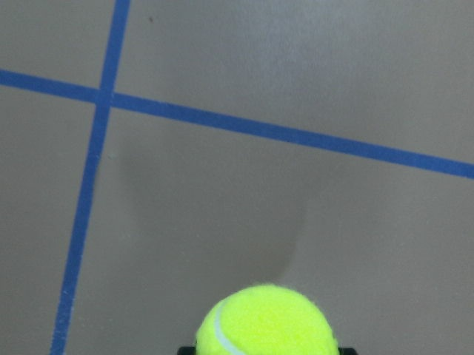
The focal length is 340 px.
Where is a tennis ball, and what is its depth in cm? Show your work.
Location: (264, 319)
Opposite edges: (204, 319), (326, 319)
Size in the image = 326 - 204 = 122 px
True size ≈ 5.3 cm
Depth = focal length × true size / size in the image = 340 × 5.3 / 122 = 14.8 cm
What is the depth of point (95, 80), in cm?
23.2
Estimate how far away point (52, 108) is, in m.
0.233
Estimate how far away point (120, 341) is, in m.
0.238
